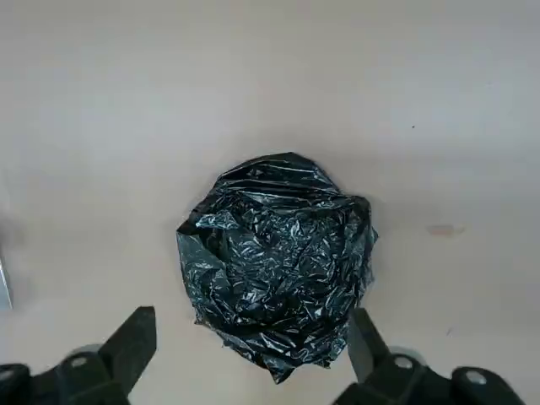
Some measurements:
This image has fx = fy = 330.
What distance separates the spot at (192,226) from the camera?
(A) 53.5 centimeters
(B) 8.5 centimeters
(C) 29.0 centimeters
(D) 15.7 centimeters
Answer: A
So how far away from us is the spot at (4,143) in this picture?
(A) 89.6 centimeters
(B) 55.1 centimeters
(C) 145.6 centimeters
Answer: B
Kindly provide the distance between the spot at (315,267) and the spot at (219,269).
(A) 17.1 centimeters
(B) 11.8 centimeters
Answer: A
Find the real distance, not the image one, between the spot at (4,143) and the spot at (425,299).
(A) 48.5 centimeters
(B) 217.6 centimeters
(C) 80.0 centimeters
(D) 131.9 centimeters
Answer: C
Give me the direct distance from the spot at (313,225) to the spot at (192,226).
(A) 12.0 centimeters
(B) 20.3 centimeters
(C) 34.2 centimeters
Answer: B
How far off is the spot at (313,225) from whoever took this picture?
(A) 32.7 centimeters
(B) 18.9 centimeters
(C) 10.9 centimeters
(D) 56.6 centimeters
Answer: D
